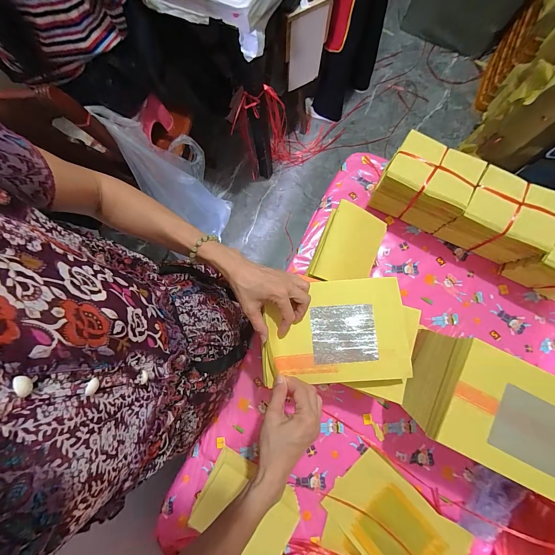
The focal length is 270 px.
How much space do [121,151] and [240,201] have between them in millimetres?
745

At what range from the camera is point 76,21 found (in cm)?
65.5

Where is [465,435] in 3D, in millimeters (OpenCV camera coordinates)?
(270, 226, 381)

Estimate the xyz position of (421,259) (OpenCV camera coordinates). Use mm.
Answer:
(337, -43, 621)

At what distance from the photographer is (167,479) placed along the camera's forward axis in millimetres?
594

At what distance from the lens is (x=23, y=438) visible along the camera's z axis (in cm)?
16.2

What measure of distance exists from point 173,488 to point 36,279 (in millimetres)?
555

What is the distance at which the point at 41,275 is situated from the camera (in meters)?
0.186

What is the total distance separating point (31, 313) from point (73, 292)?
3.0cm

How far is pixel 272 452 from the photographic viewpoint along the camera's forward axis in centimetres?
32.9

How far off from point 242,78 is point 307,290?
1.320 metres

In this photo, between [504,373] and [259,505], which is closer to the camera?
[259,505]

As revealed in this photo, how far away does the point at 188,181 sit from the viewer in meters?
0.888

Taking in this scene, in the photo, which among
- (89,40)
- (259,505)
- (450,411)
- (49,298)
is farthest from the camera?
(89,40)

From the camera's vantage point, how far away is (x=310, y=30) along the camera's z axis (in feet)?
3.310

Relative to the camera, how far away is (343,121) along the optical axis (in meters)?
1.521

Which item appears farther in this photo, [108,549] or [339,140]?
[339,140]

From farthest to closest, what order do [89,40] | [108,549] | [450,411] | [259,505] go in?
[89,40], [108,549], [450,411], [259,505]

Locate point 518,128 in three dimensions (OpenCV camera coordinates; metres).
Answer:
(0.962, -0.596, 1.060)

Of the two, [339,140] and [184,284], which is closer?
[184,284]

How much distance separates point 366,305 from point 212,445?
433 millimetres

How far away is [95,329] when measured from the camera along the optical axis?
0.205 m

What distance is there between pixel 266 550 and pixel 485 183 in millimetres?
769
